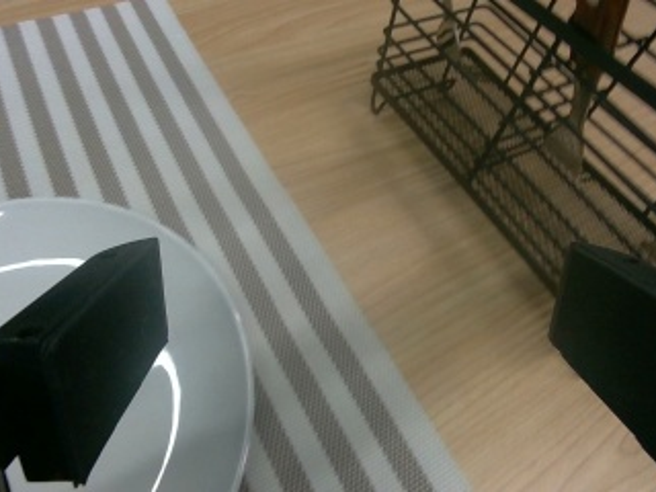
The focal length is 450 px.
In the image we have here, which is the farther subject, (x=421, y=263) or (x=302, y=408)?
(x=421, y=263)

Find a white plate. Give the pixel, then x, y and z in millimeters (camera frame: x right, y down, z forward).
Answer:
[25,288], at (-145, 20, 208)

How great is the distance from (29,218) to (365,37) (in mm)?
265

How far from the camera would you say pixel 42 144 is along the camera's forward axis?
25.7 cm

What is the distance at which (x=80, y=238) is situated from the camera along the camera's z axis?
0.218 m

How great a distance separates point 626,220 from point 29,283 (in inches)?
12.94

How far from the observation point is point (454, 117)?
0.306 meters

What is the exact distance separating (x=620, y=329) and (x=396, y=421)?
141mm

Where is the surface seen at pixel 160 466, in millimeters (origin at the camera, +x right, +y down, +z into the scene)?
(-68, 90, 178)

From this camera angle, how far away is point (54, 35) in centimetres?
30.7

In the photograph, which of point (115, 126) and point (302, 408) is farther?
point (115, 126)

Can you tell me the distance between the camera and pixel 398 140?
0.293m

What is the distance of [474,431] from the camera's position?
0.204m

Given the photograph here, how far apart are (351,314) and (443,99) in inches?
6.95

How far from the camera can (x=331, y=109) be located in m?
0.300

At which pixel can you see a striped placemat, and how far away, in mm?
[37, 113], 269 mm

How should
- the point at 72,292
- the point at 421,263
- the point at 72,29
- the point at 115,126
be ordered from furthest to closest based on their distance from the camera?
the point at 72,29
the point at 115,126
the point at 421,263
the point at 72,292

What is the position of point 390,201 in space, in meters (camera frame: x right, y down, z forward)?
(0.037, -0.026, 0.266)

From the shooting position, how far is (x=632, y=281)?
75 millimetres
